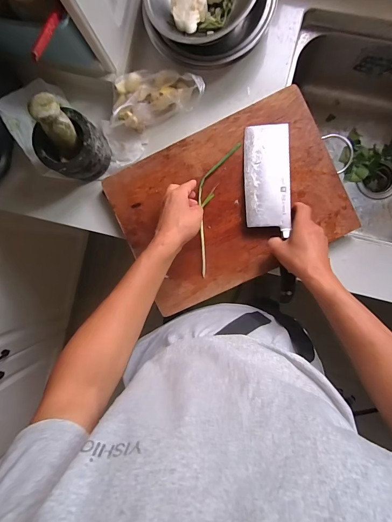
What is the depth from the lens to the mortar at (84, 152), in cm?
54.1
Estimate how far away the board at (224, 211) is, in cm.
56.0
